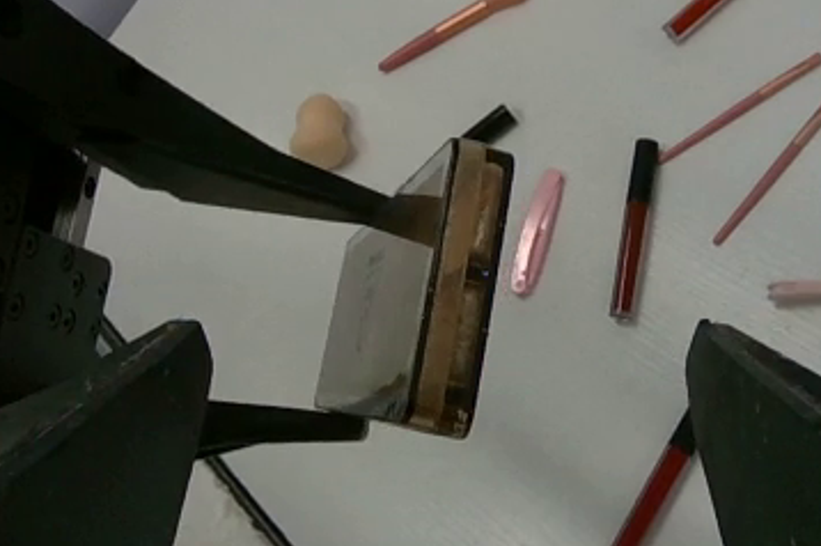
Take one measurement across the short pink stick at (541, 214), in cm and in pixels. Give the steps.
Physical size ≈ 7.9 cm
Opposite edges: (520, 294), (554, 168)
Size in pixels = √((554 - 520)² + (294 - 168)²) = 131 px
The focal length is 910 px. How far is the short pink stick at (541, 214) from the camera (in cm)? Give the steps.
Depth = focal length × physical size / size in pixels = 910 × 7.9 / 131 = 54.9 cm
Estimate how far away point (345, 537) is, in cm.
51.9
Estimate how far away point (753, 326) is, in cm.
45.5
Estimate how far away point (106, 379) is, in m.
0.11
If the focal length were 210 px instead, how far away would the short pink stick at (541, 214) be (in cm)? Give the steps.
Depth = focal length × physical size / size in pixels = 210 × 7.9 / 131 = 12.7 cm
